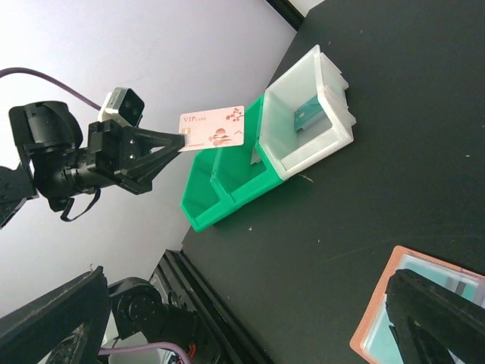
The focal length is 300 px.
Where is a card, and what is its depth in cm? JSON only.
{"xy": [217, 128], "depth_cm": 35.9}
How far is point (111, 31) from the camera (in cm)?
64.8
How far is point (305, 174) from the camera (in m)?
0.45
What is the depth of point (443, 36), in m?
0.36
